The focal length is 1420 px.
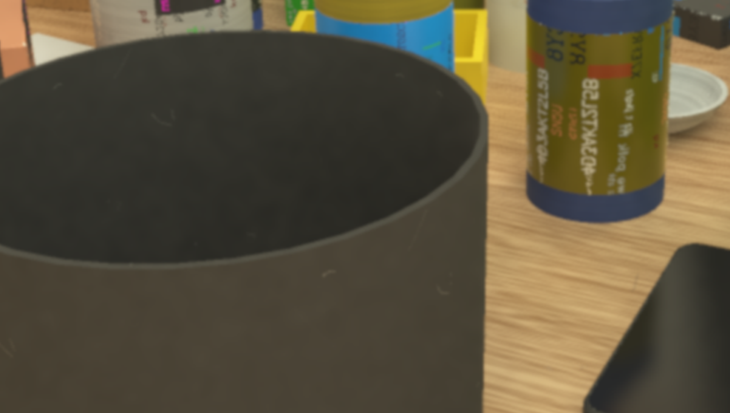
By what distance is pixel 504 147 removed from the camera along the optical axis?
74.6 cm

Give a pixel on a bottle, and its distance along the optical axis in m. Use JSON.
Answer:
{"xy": [599, 58], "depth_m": 0.629}

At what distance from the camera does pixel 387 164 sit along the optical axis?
58.4 centimetres

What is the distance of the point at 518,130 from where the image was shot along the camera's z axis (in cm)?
76.4

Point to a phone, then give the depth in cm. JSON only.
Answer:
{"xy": [713, 353], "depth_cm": 55.0}

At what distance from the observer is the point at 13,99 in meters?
0.552

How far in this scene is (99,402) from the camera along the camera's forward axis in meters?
0.437

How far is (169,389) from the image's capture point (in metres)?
0.430

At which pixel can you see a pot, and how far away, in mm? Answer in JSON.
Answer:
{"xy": [195, 348], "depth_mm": 423}

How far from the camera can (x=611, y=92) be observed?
636 millimetres

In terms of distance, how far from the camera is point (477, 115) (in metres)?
0.504

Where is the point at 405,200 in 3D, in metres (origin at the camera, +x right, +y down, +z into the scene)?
(0.017, -0.003, 0.583)
